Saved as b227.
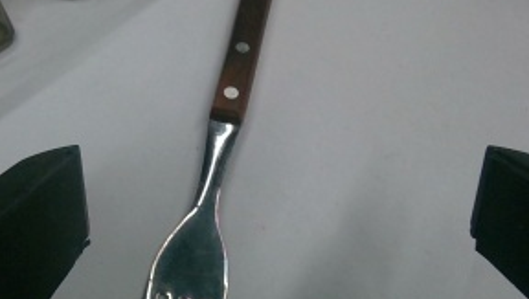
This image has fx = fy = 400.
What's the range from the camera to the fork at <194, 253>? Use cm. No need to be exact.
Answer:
About 13cm
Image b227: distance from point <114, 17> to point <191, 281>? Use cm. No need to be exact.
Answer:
About 13cm
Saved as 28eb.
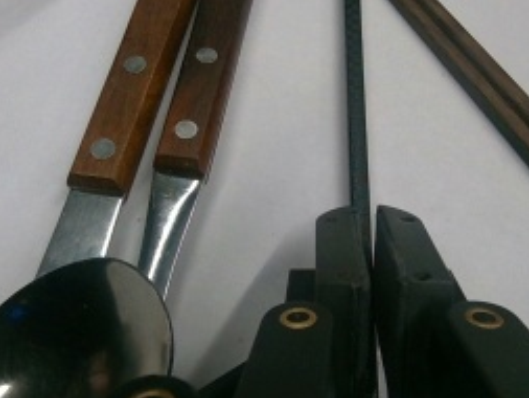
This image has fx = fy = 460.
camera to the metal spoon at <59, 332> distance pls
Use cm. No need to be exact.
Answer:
About 8cm
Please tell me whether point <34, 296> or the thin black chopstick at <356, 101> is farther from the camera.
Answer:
The thin black chopstick at <356, 101>
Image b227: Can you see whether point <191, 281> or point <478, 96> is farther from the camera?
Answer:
Point <478, 96>
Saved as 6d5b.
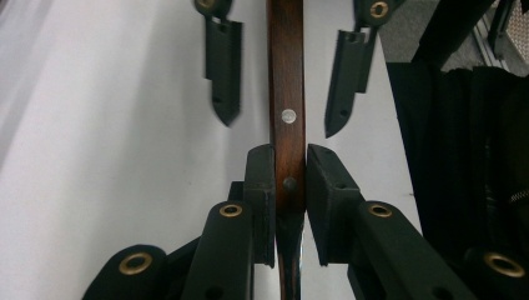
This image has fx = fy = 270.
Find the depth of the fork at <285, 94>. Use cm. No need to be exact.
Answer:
About 10cm
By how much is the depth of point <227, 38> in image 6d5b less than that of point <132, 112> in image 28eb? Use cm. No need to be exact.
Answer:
2cm
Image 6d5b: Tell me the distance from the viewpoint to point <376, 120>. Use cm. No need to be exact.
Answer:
About 18cm
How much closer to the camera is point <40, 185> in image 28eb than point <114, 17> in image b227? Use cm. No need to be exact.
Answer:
6cm
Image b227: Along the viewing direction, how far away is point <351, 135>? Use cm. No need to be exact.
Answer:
About 17cm
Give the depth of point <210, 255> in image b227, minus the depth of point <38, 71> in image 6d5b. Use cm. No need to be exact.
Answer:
-5cm
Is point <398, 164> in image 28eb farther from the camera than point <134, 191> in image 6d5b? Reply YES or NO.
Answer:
NO
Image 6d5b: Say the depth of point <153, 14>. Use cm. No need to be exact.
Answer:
About 20cm
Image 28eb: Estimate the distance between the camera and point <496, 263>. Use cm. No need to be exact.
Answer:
About 11cm
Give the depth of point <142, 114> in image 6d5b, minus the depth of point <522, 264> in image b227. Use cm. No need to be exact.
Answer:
9cm
